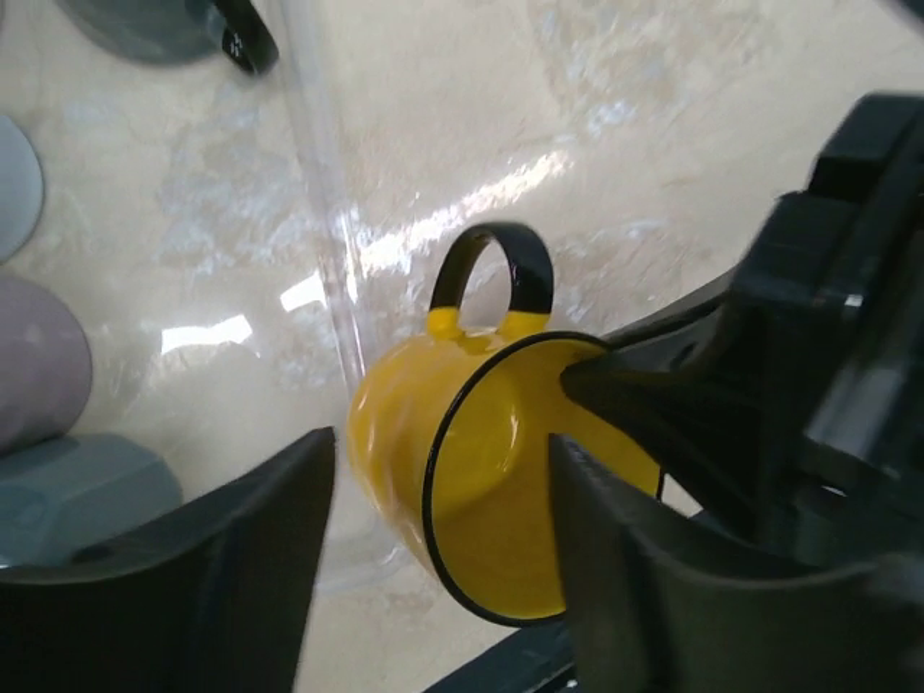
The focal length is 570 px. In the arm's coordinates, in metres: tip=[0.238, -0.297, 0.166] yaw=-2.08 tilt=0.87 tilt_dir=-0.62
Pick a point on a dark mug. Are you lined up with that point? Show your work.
Dark mug: at (162, 32)
Going straight down, the gripper lands at: (440, 444)
Error right in the image ≈ -0.116 m
Error up in the image ≈ 0.169 m
Image right, in the arm's axes = (cos(yaw), sin(yaw)) = (cos(-2.08), sin(-2.08)) = (-0.487, -0.873)
Image up, in the arm's axes = (-sin(yaw), cos(yaw)) = (0.873, -0.487)
Move = error right · image right + error up · image up = -0.116 · (-0.487, -0.873) + 0.169 · (0.873, -0.487) = (0.204, 0.019) m
Target = tip + move = (0.238, -0.297) + (0.204, 0.019) = (0.442, -0.278) m
Length of the move = √(0.204² + 0.019²) = 0.205 m
Lined up (within 0.02 m)? 0.205 ≥ 0.02, so no
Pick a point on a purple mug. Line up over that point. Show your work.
Purple mug: at (46, 364)
Going straight down, the gripper lands at: (440, 444)
Error right in the image ≈ -0.158 m
Error up in the image ≈ 0.019 m
Image right, in the arm's axes = (cos(yaw), sin(yaw)) = (cos(-2.08), sin(-2.08)) = (-0.487, -0.873)
Image up, in the arm's axes = (-sin(yaw), cos(yaw)) = (0.873, -0.487)
Move = error right · image right + error up · image up = -0.158 · (-0.487, -0.873) + 0.019 · (0.873, -0.487) = (0.094, 0.129) m
Target = tip + move = (0.238, -0.297) + (0.094, 0.129) = (0.332, -0.168) m
Length of the move = √(0.094² + 0.129²) = 0.160 m
Lined up before moving (within 0.02 m)? 0.160 ≥ 0.02, so no
